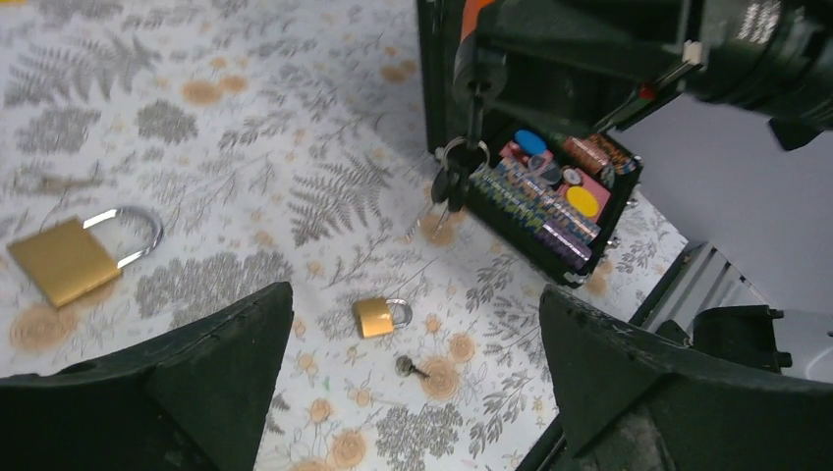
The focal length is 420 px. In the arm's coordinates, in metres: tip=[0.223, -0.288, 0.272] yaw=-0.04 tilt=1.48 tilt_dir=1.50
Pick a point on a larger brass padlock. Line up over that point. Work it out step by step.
Larger brass padlock: pixel (63, 260)
Where the gripper would land: (310, 427)
Gap right in the image ≈ -0.214 m
Gap up in the image ≈ 0.105 m
Image right, in the arm's axes = (cos(yaw), sin(yaw)) = (cos(-0.04), sin(-0.04)) = (0.999, -0.040)
Image up, in the arm's axes = (-sin(yaw), cos(yaw)) = (0.040, 0.999)
Move = gap right · image right + gap up · image up = -0.214 · (0.999, -0.040) + 0.105 · (0.040, 0.999) = (-0.210, 0.113) m
Target = tip + move = (0.223, -0.288) + (-0.210, 0.113) = (0.013, -0.175) m
Distance to move = √((-0.210)² + 0.113²) = 0.238 m
Lined up before the move (within 0.02 m)? 0.238 ≥ 0.02, so no
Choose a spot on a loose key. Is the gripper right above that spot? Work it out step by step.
Loose key: pixel (408, 367)
Where the gripper would land: (310, 427)
Gap right in the image ≈ 0.084 m
Gap up in the image ≈ 0.058 m
Image right, in the arm's axes = (cos(yaw), sin(yaw)) = (cos(-0.04), sin(-0.04)) = (0.999, -0.040)
Image up, in the arm's axes = (-sin(yaw), cos(yaw)) = (0.040, 0.999)
Move = gap right · image right + gap up · image up = 0.084 · (0.999, -0.040) + 0.058 · (0.040, 0.999) = (0.086, 0.055) m
Target = tip + move = (0.223, -0.288) + (0.086, 0.055) = (0.309, -0.233) m
Distance to move = √(0.086² + 0.055²) = 0.102 m
Lined up (within 0.02 m)? 0.102 ≥ 0.02, so no
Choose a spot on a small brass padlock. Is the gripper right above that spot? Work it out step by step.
Small brass padlock: pixel (373, 316)
Where the gripper would land: (310, 427)
Gap right in the image ≈ 0.044 m
Gap up in the image ≈ 0.100 m
Image right, in the arm's axes = (cos(yaw), sin(yaw)) = (cos(-0.04), sin(-0.04)) = (0.999, -0.040)
Image up, in the arm's axes = (-sin(yaw), cos(yaw)) = (0.040, 0.999)
Move = gap right · image right + gap up · image up = 0.044 · (0.999, -0.040) + 0.100 · (0.040, 0.999) = (0.048, 0.098) m
Target = tip + move = (0.223, -0.288) + (0.048, 0.098) = (0.271, -0.190) m
Distance to move = √(0.048² + 0.098²) = 0.109 m
Lined up (within 0.02 m)? 0.109 ≥ 0.02, so no
